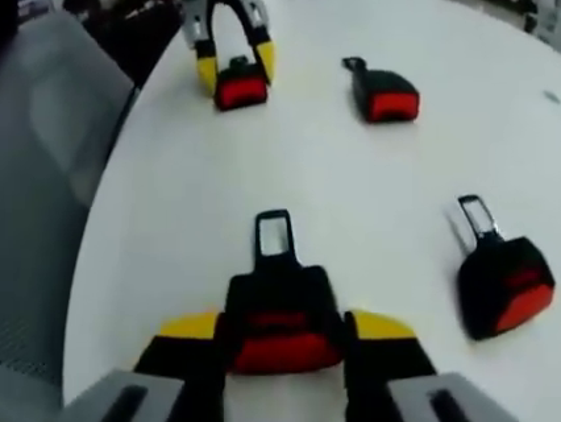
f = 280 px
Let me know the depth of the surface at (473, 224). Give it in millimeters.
141 mm.
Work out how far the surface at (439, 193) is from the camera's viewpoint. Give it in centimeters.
17.1 cm.
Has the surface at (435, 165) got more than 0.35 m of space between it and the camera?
No.
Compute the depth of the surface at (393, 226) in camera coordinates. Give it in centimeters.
16.0 cm.
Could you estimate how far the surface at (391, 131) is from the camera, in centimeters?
21.8 cm.
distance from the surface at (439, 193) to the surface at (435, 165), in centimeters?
2.9 cm.
